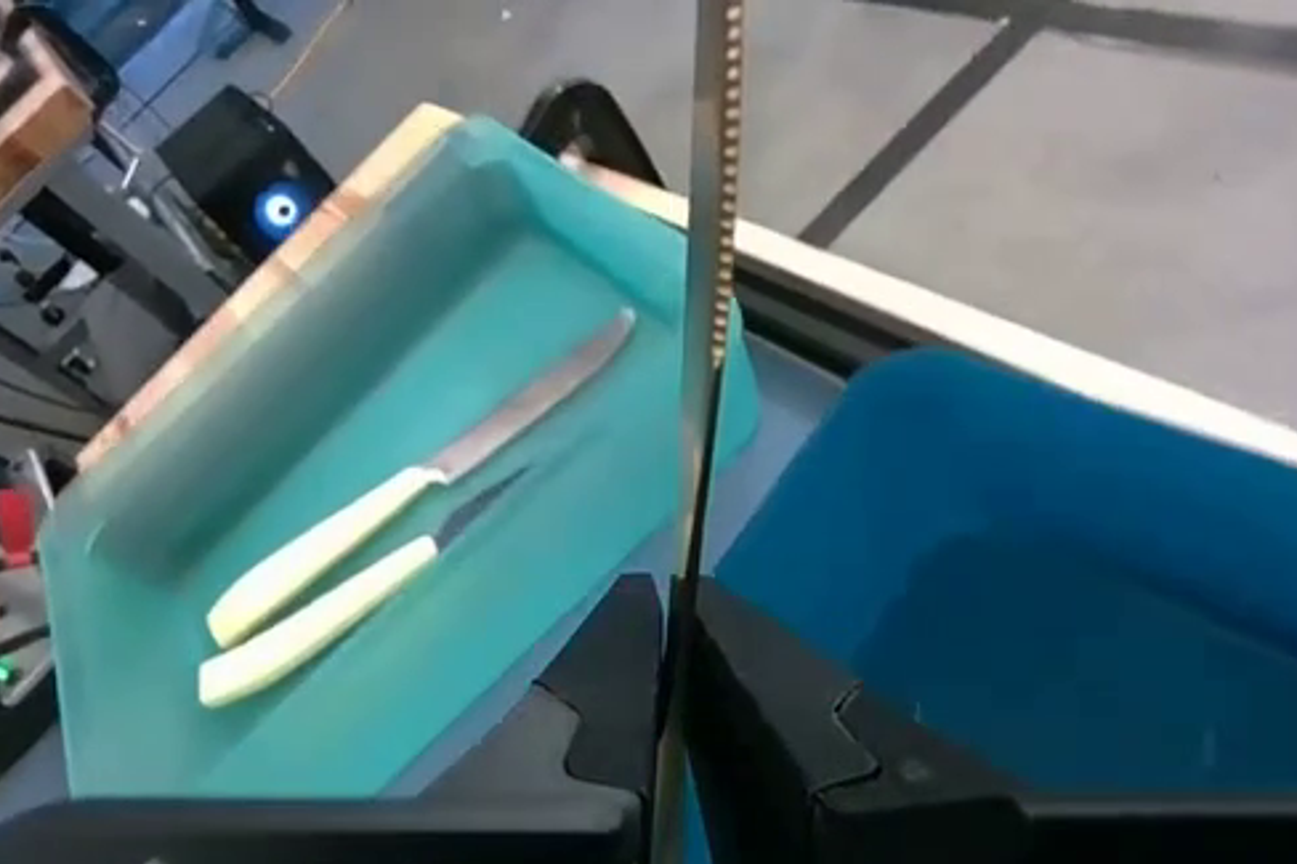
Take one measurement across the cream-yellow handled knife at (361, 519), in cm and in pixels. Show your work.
Real size ≈ 21.1 cm
Edge pixels: (211, 630), (635, 318)
Size in pixels = √((635 − 211)² + (630 − 318)²) = 526 px
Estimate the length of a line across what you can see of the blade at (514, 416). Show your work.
Real size ≈ 9.4 cm
Edge pixels: (444, 471), (633, 324)
Size in pixels = √((633 − 444)² + (471 − 324)²) = 239 px
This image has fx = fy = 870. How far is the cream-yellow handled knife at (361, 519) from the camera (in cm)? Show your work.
Distance = focal length × real size / size in pixels = 870 × 21.1 / 526 = 34.9 cm
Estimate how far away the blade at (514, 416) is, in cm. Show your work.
Distance = focal length × real size / size in pixels = 870 × 9.4 / 239 = 34.2 cm
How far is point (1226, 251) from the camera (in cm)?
115.0
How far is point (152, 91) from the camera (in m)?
3.905
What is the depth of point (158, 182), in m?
1.683
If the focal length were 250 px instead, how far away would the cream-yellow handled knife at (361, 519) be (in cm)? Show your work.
Distance = focal length × real size / size in pixels = 250 × 21.1 / 526 = 10.0 cm
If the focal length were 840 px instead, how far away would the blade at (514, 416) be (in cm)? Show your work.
Distance = focal length × real size / size in pixels = 840 × 9.4 / 239 = 33.0 cm
